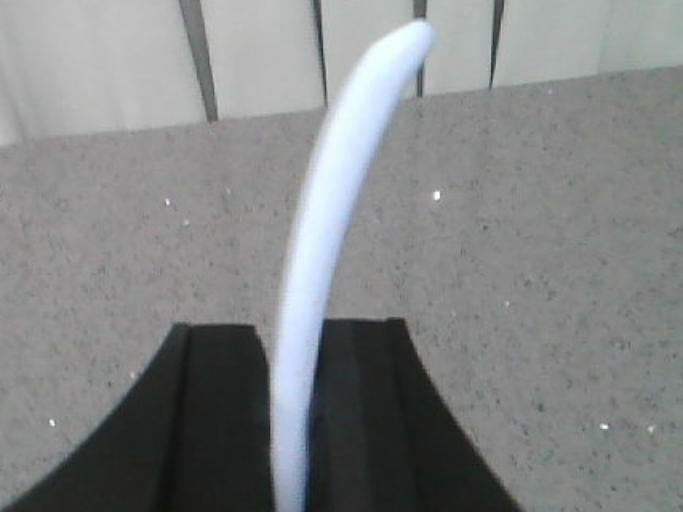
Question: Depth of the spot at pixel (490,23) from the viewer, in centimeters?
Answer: The spot at pixel (490,23) sits about 62.8 cm away.

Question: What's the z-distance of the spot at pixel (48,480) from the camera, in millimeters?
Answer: I'd say 77 mm.

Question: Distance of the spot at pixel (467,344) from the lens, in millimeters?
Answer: Roughly 498 mm.

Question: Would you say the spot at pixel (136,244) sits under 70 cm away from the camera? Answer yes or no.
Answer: Yes

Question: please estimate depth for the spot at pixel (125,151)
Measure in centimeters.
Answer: That's 63.8 cm.

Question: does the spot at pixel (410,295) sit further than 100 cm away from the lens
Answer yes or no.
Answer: No

